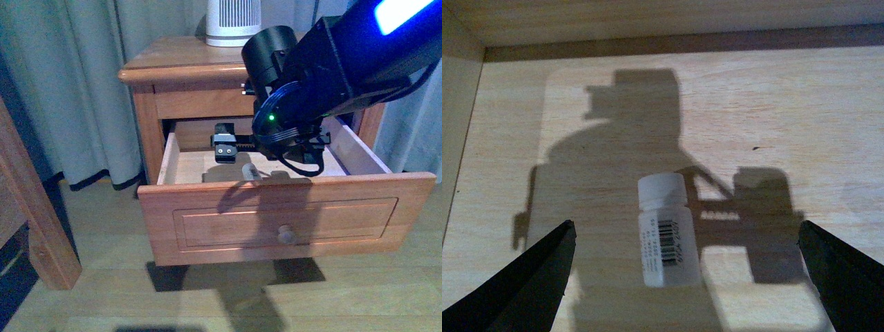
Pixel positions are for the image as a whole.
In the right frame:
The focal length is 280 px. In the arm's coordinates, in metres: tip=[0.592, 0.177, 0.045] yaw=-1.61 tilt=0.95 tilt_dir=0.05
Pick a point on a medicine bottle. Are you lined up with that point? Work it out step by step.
Medicine bottle: pixel (666, 232)
Going straight down, the gripper lands at: (687, 245)
Offset right in the image ~ -0.009 m
Offset up in the image ~ 0.006 m
Image right, in the arm's axes = (cos(yaw), sin(yaw)) = (cos(-1.61), sin(-1.61)) = (-0.039, -0.999)
Image up, in the arm's axes = (-sin(yaw), cos(yaw)) = (0.999, -0.039)
Move = offset right * image right + offset up * image up = -0.009 * (-0.039, -0.999) + 0.006 * (0.999, -0.039) = (0.006, 0.009) m
New position = tip + move = (0.592, 0.177) + (0.006, 0.009) = (0.598, 0.186) m
Distance to move = sqrt(0.006**2 + 0.009**2) = 0.011 m
Lined up (within 0.02 m)? 0.011 < 0.02, so yes
